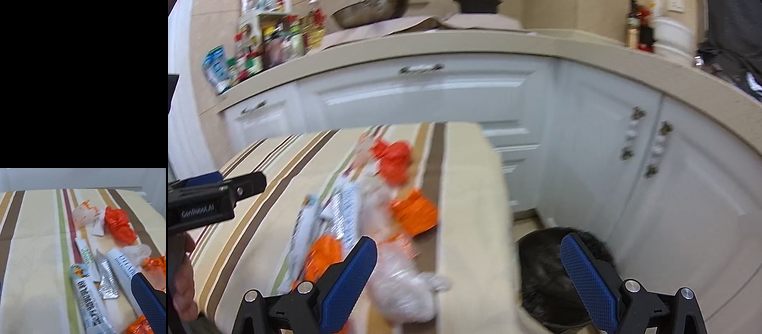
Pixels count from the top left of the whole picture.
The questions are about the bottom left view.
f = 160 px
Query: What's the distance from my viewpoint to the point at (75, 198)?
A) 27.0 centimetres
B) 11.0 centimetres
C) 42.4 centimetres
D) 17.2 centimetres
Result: C) 42.4 centimetres
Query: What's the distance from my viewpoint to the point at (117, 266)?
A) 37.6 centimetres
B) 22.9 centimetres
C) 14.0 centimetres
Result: B) 22.9 centimetres
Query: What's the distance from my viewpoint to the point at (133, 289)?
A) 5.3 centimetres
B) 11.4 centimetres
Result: B) 11.4 centimetres
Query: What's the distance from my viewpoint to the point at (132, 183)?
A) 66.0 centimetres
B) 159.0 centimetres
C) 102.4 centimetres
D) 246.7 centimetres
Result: A) 66.0 centimetres
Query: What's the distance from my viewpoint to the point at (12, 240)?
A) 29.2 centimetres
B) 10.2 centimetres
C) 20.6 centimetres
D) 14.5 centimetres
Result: A) 29.2 centimetres
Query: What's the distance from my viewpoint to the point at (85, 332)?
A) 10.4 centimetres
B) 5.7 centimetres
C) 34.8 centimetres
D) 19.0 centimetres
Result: D) 19.0 centimetres
